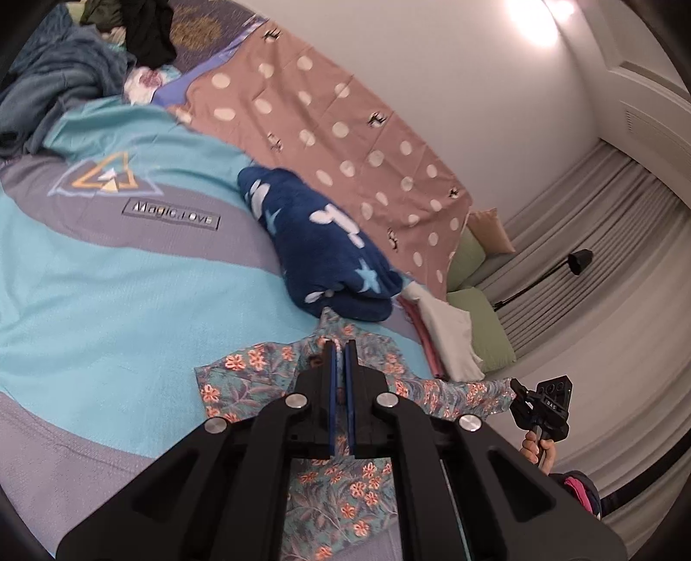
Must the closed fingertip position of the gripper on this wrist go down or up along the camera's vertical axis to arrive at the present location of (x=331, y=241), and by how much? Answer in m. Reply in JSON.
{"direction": "up", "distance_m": 0.088}

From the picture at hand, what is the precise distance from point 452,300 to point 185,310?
1477mm

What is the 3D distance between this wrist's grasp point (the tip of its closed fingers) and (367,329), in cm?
32.5

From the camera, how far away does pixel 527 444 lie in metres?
0.324

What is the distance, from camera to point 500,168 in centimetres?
133.5

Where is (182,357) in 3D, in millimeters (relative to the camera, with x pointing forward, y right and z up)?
(223, -160, -77)

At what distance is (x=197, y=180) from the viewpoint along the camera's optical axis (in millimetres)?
430

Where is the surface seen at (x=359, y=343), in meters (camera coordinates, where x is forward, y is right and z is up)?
(0.404, 0.027, -0.097)

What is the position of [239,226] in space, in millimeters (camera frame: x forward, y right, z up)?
(396, -165, 87)

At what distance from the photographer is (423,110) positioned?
106.5cm

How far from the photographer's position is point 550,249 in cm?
132.5

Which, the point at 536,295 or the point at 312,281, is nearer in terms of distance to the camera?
the point at 312,281

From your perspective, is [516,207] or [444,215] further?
[516,207]

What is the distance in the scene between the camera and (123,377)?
178mm

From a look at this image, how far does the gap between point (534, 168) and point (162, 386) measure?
207.4 centimetres

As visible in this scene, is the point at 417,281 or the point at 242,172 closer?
the point at 242,172

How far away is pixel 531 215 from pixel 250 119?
1.850 m

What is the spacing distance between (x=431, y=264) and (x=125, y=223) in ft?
4.098

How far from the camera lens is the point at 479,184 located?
140.0 cm

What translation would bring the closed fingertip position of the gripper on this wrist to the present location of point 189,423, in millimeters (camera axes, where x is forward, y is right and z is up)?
(51, -136, -92)

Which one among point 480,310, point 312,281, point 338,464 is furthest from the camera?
point 480,310

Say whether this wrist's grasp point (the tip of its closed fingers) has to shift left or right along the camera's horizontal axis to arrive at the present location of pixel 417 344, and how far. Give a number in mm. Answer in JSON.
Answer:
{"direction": "right", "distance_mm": 173}

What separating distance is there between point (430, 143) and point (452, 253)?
612 mm

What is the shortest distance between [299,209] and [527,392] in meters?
0.501

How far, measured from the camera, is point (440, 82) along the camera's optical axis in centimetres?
96.2

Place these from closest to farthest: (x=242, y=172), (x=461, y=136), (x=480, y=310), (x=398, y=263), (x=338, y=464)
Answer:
(x=338, y=464) < (x=242, y=172) < (x=398, y=263) < (x=461, y=136) < (x=480, y=310)

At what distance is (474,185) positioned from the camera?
1404mm
